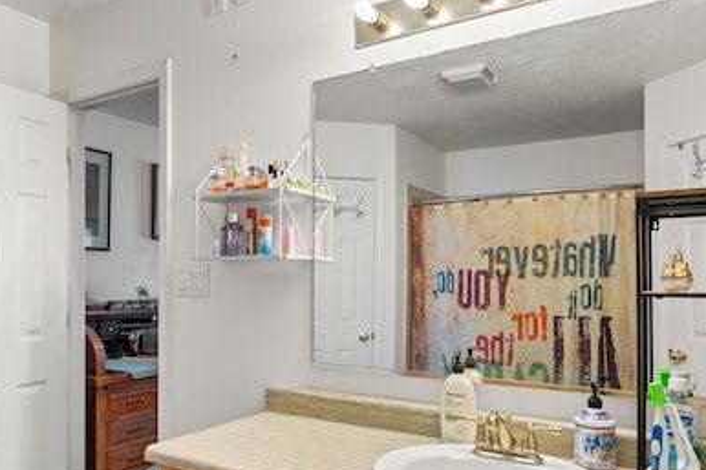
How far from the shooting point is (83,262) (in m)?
2.76

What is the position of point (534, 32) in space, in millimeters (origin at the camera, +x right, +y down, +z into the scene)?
(460, -520, 1717)

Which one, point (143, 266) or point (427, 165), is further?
point (143, 266)

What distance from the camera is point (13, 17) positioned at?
2.64 metres

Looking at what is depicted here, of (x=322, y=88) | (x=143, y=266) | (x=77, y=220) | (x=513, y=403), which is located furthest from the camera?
(x=143, y=266)

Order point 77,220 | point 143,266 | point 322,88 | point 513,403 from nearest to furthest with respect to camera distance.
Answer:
point 513,403 < point 322,88 < point 77,220 < point 143,266

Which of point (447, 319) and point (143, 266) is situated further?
point (143, 266)

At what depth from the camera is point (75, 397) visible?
2.68 m

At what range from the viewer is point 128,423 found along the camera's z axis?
3.09 metres

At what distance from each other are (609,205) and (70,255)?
2.22 meters

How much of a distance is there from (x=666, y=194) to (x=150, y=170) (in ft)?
11.7

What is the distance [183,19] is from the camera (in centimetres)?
236

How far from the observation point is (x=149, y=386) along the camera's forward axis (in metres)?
3.21

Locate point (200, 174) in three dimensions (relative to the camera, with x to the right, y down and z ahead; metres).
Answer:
(-0.58, -0.23, 2.27)

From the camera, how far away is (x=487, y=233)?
68.6 inches

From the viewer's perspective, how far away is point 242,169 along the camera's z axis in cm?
211

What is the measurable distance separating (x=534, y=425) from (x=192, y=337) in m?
1.24

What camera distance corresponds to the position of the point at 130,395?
310 centimetres

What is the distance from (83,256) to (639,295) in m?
2.33

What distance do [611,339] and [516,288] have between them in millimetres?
256

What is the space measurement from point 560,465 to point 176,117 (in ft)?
5.78

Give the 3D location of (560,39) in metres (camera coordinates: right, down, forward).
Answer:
(0.52, -0.49, 1.69)

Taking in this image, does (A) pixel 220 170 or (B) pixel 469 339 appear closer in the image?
(B) pixel 469 339
